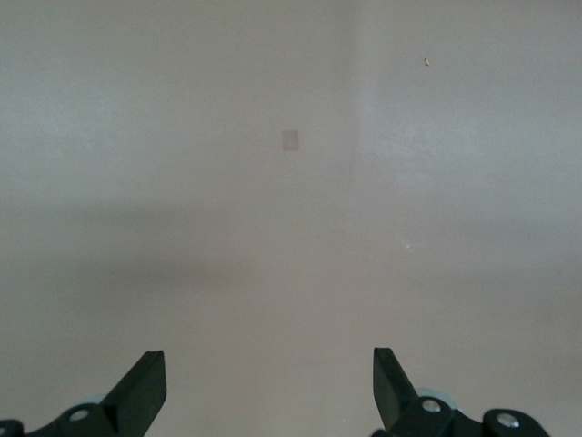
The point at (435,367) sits fifty-nine centimetres from the camera.
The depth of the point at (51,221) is fifty-two centimetres.
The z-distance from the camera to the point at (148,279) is fifty-five centimetres.
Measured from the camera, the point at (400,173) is fifty-three centimetres away.
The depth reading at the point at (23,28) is forty-seven centimetres.
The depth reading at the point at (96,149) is fifty-one centimetres.
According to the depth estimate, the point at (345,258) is fifty-five centimetres from the camera.
